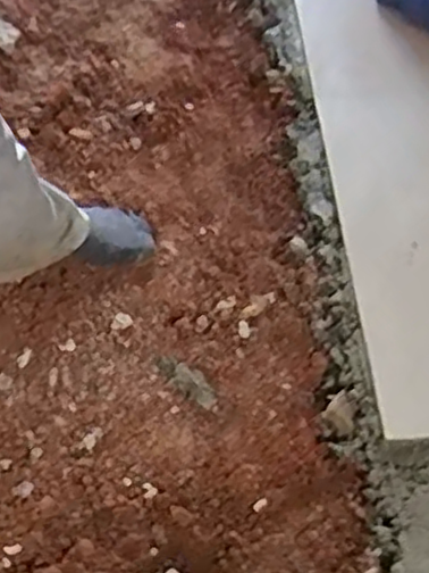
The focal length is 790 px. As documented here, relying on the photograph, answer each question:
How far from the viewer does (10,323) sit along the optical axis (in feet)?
3.46

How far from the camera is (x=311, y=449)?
996 millimetres

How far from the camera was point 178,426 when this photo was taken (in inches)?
38.93

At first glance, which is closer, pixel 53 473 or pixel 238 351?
pixel 53 473

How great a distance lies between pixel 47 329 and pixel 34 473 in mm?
201

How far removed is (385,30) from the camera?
1.35 meters

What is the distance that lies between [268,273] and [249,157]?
0.717 feet

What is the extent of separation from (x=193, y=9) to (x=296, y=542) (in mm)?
924

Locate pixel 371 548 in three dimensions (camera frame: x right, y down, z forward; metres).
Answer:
(0.188, 0.313, 0.917)

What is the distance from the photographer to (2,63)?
4.393 ft

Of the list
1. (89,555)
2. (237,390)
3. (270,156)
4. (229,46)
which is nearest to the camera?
(89,555)

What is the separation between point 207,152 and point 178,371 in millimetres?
396

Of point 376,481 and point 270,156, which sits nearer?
point 376,481

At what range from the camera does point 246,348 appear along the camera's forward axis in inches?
42.14

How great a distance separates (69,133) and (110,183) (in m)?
0.12

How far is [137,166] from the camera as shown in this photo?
124.2cm

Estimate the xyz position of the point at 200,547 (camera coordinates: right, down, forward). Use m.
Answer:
(-0.017, 0.310, 0.909)

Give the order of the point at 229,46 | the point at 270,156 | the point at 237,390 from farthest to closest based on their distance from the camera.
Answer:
the point at 229,46
the point at 270,156
the point at 237,390

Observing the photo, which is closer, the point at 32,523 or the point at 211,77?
the point at 32,523

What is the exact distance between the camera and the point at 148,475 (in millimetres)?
941

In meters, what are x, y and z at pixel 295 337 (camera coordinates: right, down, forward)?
(0.110, 0.071, 1.082)

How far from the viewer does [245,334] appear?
107.8 cm

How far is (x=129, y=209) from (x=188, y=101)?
252 millimetres
